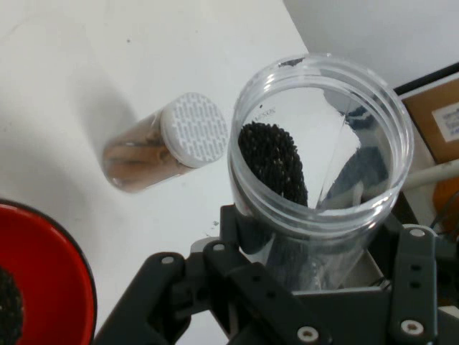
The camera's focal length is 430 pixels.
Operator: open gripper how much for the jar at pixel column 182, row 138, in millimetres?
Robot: Roughly 59 millimetres.
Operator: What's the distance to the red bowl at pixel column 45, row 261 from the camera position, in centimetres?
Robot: Roughly 33.1 centimetres.
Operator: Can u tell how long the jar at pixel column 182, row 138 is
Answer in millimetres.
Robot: Roughly 128 millimetres.
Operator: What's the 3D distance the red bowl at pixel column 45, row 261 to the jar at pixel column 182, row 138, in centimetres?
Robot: Roughly 14.0 centimetres.
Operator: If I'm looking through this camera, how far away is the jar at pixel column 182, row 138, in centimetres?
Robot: Roughly 35.2 centimetres.
